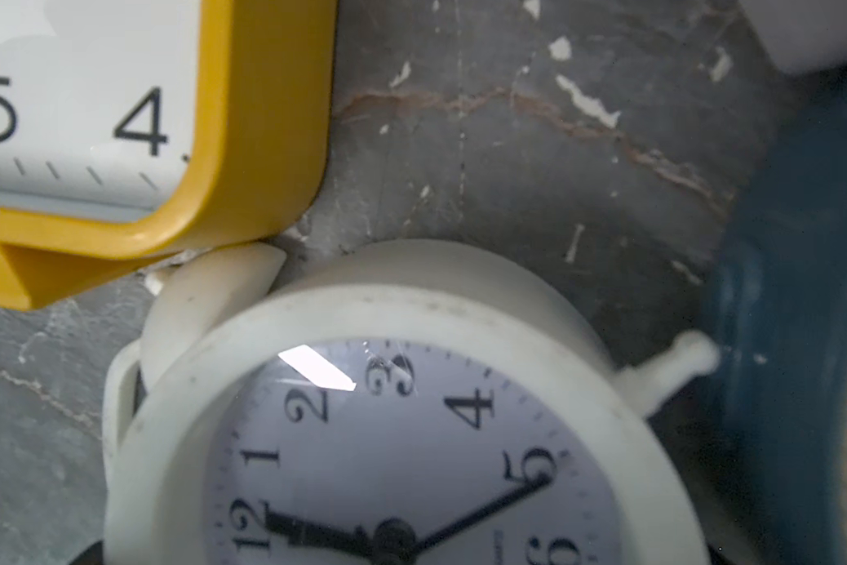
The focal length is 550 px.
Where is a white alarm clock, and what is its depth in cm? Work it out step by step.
Position in the image: (409, 548)
Opposite edges: (108, 492), (684, 492)
Apparent span = 684 - 108 = 576 px
Physical span ~ 7.8 cm
Depth = focal length * physical span / apparent span = 550 * 7.8 / 576 = 7.4 cm
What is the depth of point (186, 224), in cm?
7.5
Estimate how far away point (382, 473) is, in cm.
8.2
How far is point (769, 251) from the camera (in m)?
0.082
